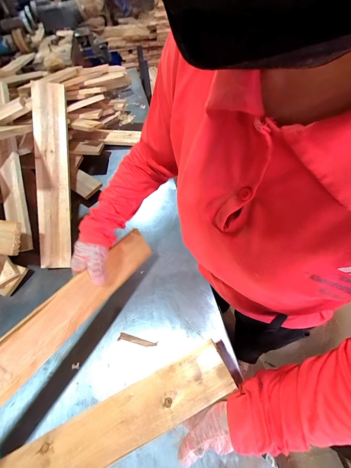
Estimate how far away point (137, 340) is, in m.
0.441
